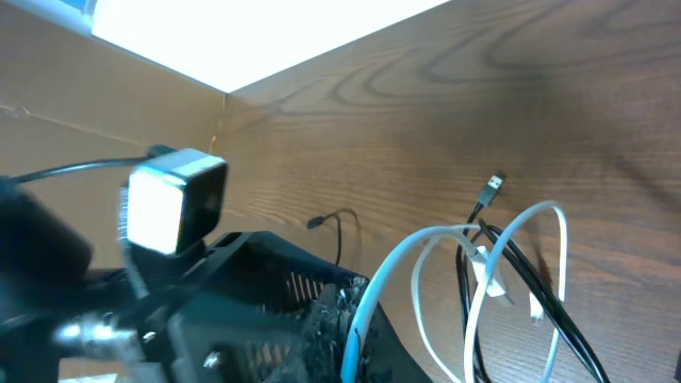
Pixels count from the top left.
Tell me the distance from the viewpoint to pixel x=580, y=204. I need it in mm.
Approximately 316 mm.
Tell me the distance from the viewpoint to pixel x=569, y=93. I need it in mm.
Approximately 345 mm.
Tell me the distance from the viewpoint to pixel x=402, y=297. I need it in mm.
Approximately 433 mm.
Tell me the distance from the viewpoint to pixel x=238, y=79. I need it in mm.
Approximately 918 mm.
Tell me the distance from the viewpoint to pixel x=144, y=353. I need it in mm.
Approximately 153 mm.
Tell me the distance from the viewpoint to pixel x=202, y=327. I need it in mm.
Approximately 150 mm.
